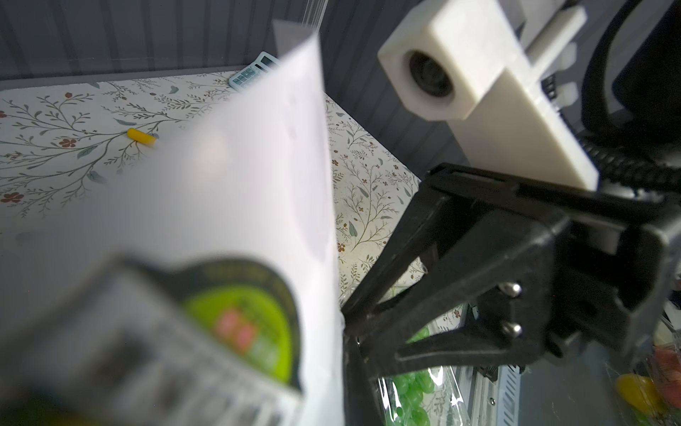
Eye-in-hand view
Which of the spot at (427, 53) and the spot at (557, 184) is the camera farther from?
spot at (557, 184)
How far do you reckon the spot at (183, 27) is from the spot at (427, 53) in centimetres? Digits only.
60.3
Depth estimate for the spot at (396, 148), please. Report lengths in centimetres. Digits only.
73.4
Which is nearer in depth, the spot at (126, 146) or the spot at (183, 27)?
spot at (126, 146)
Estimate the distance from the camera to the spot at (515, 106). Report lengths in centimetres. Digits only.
7.8
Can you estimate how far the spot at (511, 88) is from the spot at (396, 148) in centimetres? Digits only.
68.7
